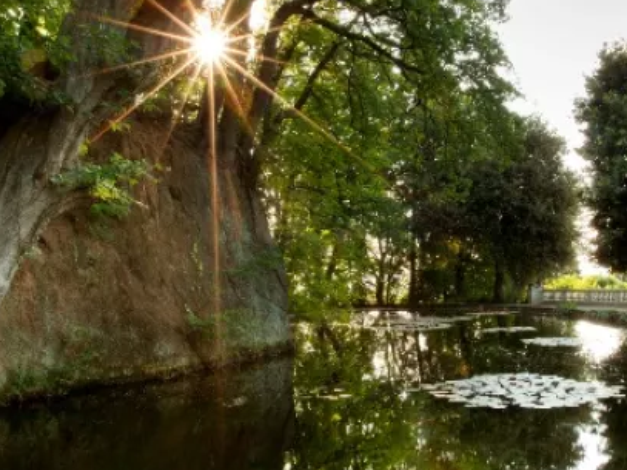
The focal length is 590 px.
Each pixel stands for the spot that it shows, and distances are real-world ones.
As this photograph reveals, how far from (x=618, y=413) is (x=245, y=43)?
13.1 meters

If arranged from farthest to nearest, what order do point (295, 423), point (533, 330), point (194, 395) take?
point (533, 330) → point (194, 395) → point (295, 423)

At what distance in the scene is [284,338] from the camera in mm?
17128

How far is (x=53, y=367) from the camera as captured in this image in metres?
10.6

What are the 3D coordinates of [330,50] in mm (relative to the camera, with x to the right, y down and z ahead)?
(492, -4874, 16091)

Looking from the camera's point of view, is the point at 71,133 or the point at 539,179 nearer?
the point at 71,133

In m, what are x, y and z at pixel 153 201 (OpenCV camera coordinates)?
(-3.77, -0.75, 14.15)

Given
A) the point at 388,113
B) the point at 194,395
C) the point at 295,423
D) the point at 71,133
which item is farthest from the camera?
the point at 388,113

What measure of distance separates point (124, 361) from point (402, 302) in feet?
102

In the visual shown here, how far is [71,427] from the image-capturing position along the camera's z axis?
8778 mm

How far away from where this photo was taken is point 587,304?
30391mm

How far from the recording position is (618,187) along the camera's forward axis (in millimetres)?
22932

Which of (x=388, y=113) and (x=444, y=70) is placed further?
(x=388, y=113)

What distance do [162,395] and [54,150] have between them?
734 centimetres

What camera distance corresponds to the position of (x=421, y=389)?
11.3m

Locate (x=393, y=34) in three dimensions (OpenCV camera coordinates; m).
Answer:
(1.52, -3.69, 11.22)

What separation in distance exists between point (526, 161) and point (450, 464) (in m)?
29.4

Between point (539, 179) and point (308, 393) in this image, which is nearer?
point (308, 393)

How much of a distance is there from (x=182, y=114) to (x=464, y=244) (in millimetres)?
24525

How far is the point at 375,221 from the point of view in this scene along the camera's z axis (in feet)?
72.3

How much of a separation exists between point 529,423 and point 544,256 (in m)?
27.5

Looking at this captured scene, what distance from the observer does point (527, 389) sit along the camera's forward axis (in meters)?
10.7

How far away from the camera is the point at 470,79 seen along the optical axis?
33.6 ft
